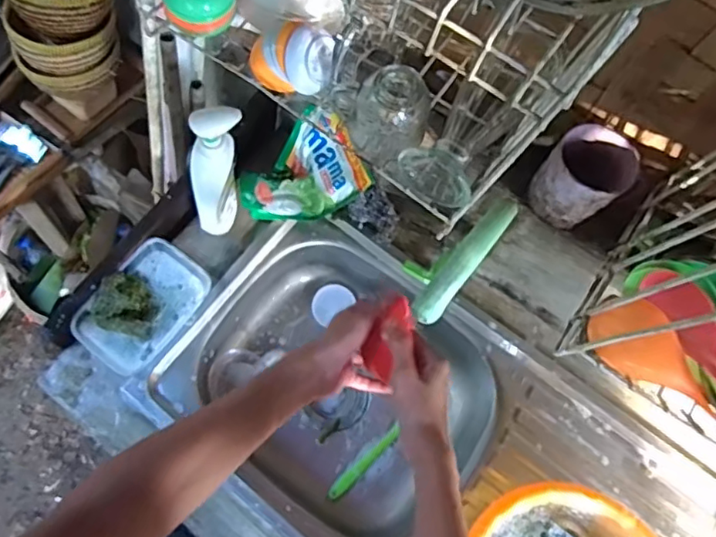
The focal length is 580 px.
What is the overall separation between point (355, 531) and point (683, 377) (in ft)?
1.592

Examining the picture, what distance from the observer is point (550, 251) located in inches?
30.32

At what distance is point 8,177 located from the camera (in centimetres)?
105.1

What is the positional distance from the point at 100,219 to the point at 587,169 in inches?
41.73

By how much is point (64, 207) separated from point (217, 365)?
0.652 metres

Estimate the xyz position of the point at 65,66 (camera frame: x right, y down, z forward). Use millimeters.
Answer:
(-523, -360, 959)

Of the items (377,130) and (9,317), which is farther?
(9,317)

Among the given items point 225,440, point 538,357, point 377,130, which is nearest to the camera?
point 225,440

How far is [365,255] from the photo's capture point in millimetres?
884

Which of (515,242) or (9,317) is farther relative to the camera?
(9,317)

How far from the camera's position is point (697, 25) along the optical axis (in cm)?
53.8

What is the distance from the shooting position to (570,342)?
61.8cm

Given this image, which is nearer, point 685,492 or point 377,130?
point 377,130

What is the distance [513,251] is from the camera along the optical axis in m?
0.816

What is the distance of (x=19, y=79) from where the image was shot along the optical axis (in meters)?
1.074

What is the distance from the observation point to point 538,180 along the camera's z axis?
2.249 ft

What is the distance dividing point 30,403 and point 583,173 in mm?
1489

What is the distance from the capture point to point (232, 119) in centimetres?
65.5

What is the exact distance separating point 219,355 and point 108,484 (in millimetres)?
458

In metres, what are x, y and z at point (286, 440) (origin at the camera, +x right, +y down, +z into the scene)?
(-0.110, 0.254, 0.883)

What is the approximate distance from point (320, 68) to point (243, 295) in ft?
1.257

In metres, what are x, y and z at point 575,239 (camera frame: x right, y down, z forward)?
(0.255, -0.037, 0.721)

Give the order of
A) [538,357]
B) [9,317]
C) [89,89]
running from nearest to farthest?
[538,357]
[89,89]
[9,317]
